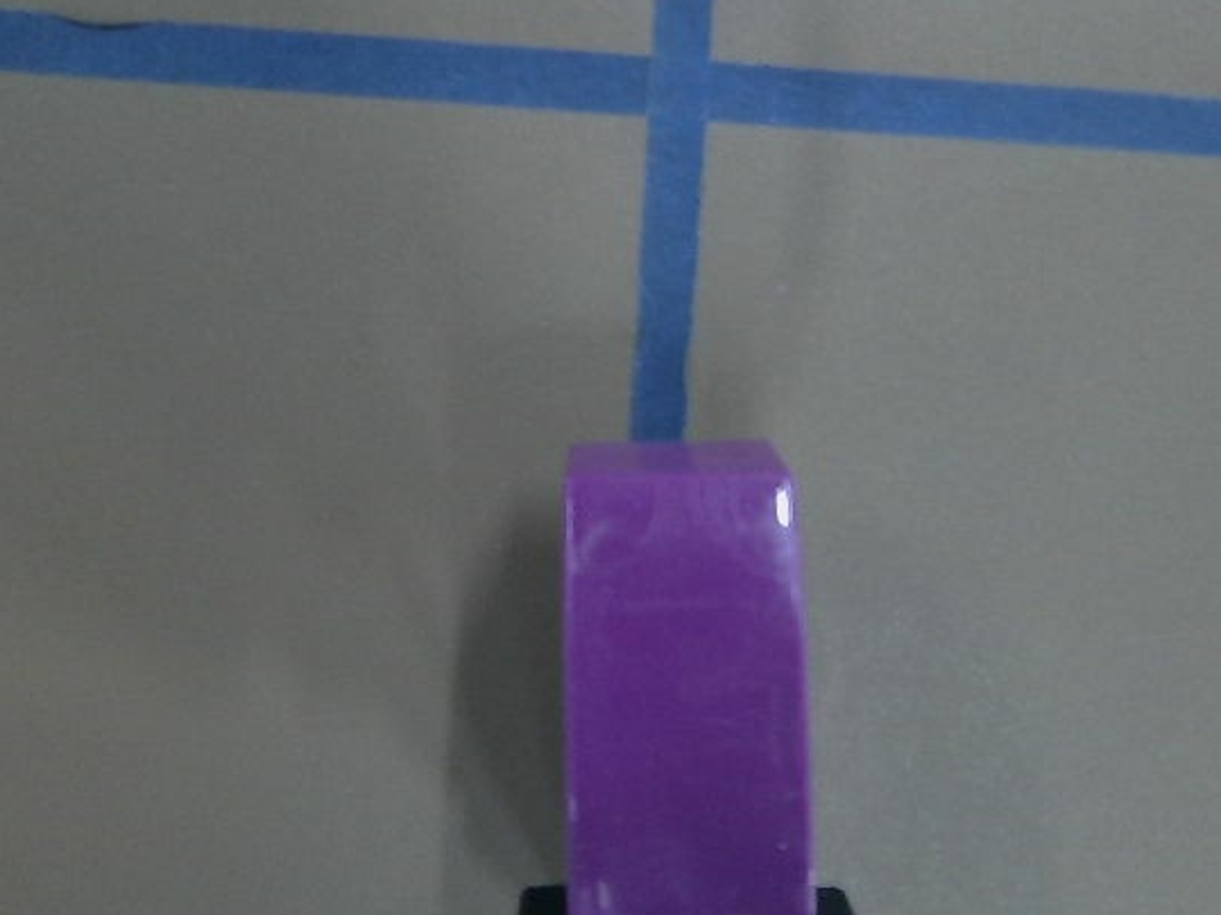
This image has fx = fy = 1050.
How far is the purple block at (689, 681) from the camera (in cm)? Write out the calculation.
Physical size ≈ 3.2 cm
Endpoints: (566, 683), (804, 680)
Size in pixels = √((804 − 566)² + (683 − 680)²) = 238 px
Distance from the camera = focal length × physical size / size in pixels = 1050 × 3.2 / 238 = 14.1 cm
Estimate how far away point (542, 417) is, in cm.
18.2
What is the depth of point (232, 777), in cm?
18.4
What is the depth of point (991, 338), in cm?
18.4
